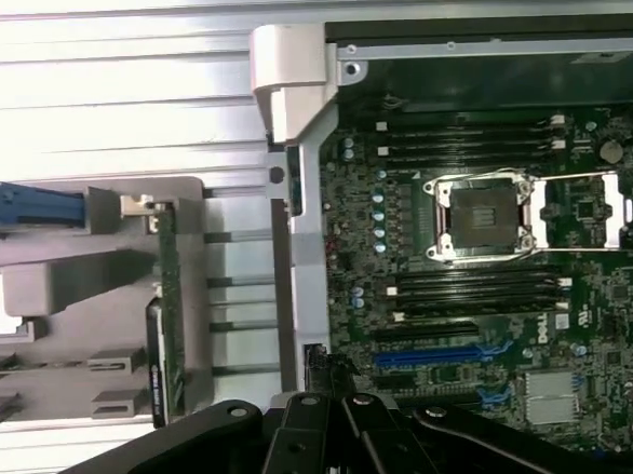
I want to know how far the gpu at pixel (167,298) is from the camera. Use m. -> It's about 0.301 meters away.
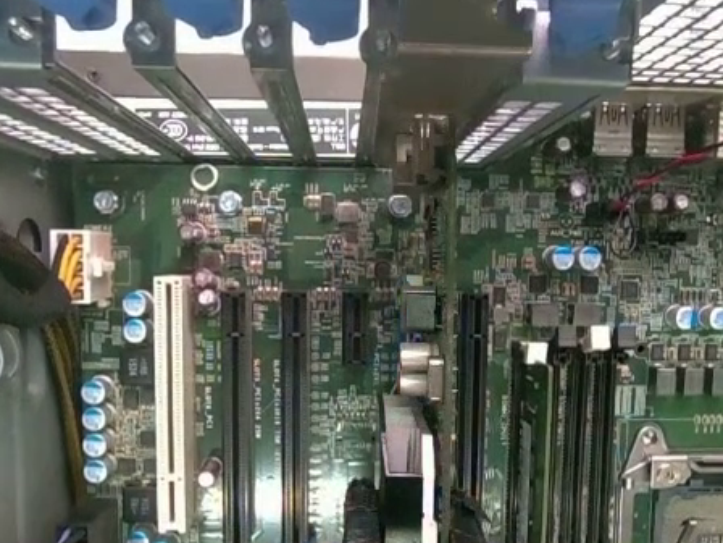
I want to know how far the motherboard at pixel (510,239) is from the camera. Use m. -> It's about 0.224 meters away.
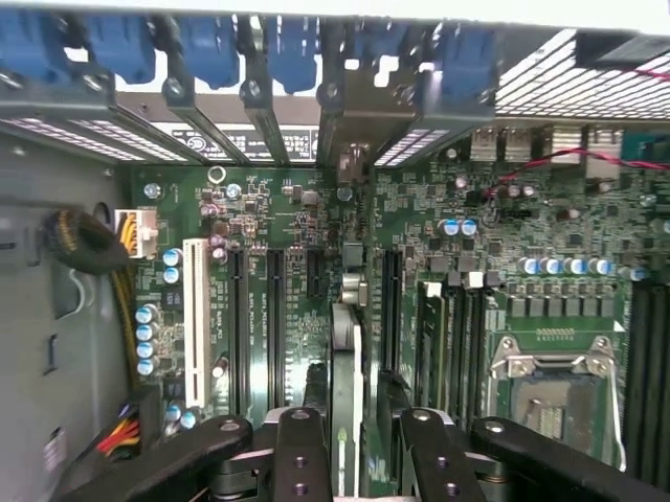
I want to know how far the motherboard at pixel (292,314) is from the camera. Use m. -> It's about 0.222 meters away.
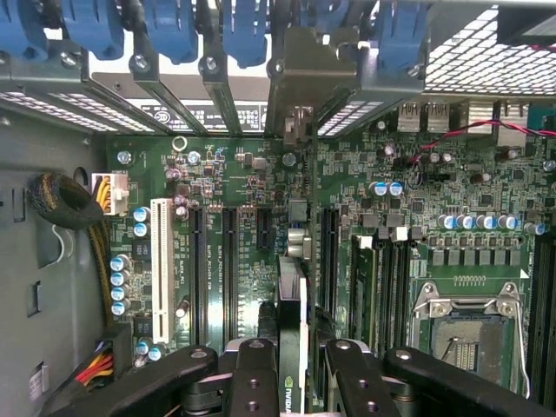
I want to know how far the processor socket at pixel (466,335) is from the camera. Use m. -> It's about 0.225 meters away.
